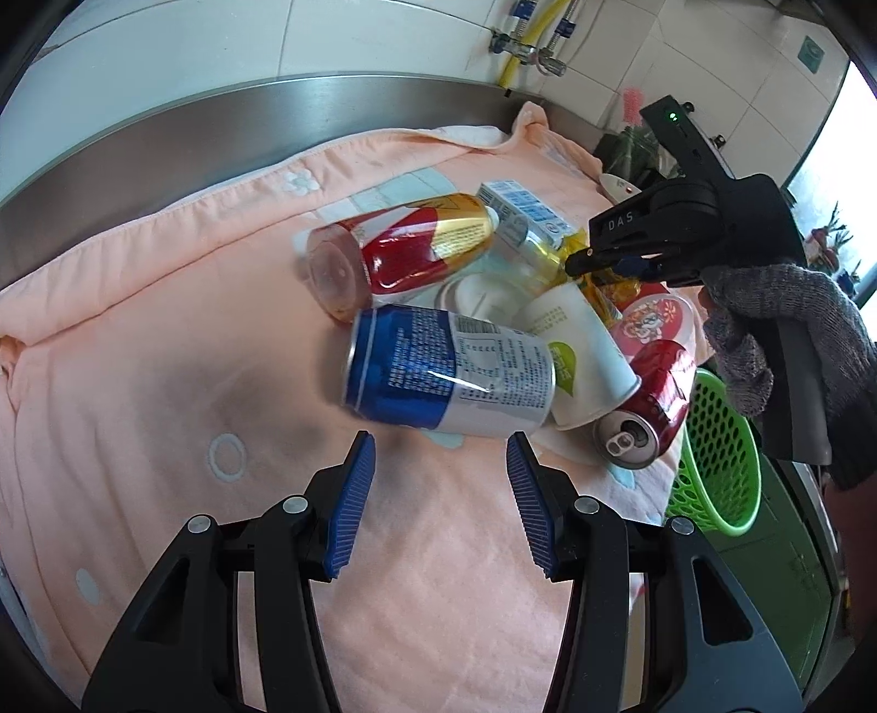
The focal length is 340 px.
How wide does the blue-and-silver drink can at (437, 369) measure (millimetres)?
65

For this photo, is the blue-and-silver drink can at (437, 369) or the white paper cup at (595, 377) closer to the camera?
blue-and-silver drink can

